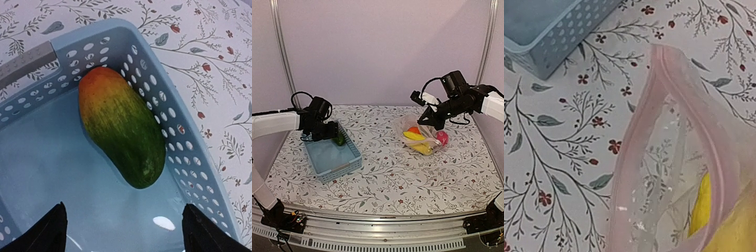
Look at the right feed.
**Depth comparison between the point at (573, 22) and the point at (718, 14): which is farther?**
The point at (718, 14) is the more distant one.

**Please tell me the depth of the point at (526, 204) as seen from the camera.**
32.3 centimeters, roughly.

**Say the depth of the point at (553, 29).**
About 31.5 centimeters.

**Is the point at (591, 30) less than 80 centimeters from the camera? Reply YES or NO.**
YES

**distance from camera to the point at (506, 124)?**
Roughly 35.5 centimeters.

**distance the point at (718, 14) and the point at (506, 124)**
Straight line: 31.5 centimeters.

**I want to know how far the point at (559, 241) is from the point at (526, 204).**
It comes to 5.2 centimeters.

